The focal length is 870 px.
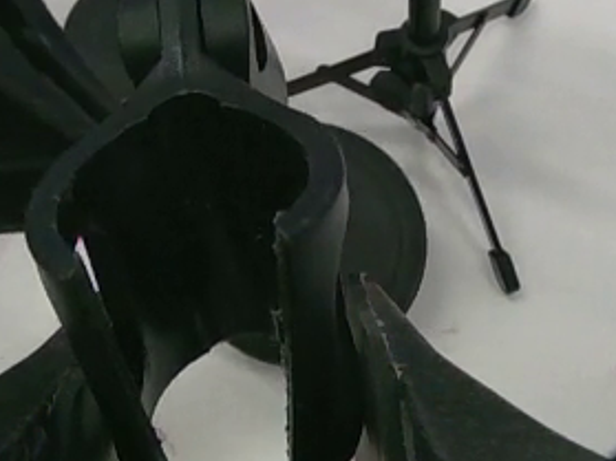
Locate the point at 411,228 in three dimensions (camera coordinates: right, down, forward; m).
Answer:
(0.051, -0.001, 0.429)

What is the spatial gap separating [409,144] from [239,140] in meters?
0.372

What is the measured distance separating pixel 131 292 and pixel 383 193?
0.325m

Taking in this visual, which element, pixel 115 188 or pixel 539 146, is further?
pixel 539 146

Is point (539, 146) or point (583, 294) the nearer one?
point (583, 294)

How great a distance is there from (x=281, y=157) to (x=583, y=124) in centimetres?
39.5

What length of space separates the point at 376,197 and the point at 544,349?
11.0 centimetres

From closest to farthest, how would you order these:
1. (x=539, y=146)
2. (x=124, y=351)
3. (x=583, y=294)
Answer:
(x=124, y=351) → (x=583, y=294) → (x=539, y=146)

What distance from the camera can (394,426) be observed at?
8.9 centimetres

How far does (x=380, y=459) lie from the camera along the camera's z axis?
0.316 feet

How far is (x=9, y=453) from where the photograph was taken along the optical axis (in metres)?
0.079

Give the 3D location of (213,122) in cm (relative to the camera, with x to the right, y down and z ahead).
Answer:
(-1.2, -1.4, 11.1)

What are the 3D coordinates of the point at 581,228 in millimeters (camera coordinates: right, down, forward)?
(140, -2, 448)

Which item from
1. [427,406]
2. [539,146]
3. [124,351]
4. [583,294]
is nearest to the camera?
[427,406]

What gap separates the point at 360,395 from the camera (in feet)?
0.380

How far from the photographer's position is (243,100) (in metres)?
0.110

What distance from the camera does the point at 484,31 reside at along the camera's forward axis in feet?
1.639

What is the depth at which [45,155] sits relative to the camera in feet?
0.799

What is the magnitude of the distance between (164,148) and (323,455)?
1.76 inches

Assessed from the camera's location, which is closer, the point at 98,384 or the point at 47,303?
the point at 98,384

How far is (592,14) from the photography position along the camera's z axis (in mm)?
497

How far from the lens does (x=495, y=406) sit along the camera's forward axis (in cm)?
9.3
